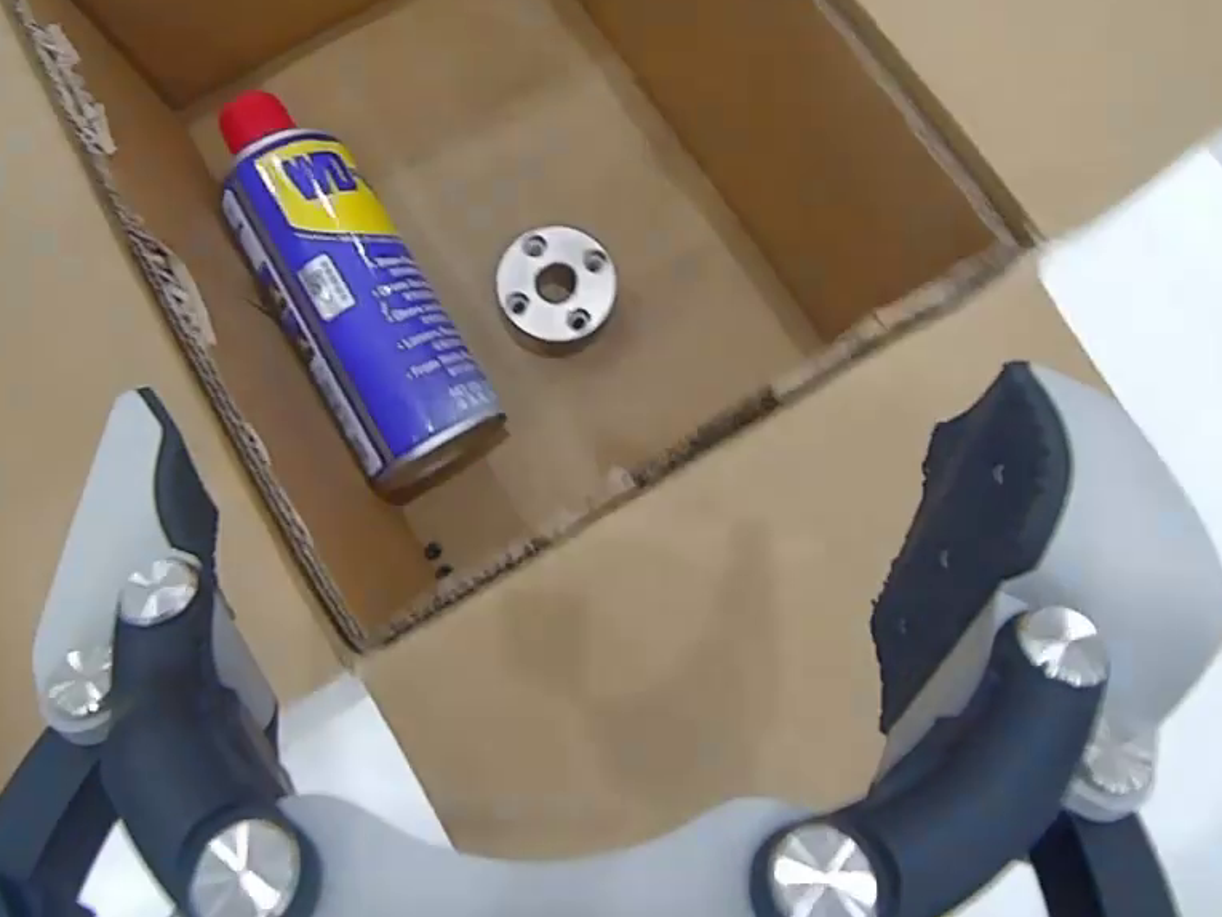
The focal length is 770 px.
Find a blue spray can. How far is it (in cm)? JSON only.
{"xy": [362, 295], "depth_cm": 31.8}
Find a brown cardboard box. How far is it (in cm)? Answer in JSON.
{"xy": [688, 23], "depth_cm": 33.3}
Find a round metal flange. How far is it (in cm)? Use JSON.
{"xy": [562, 288], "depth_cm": 38.9}
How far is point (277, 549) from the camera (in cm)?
20.9
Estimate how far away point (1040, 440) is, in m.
0.083
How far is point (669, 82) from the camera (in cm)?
38.3
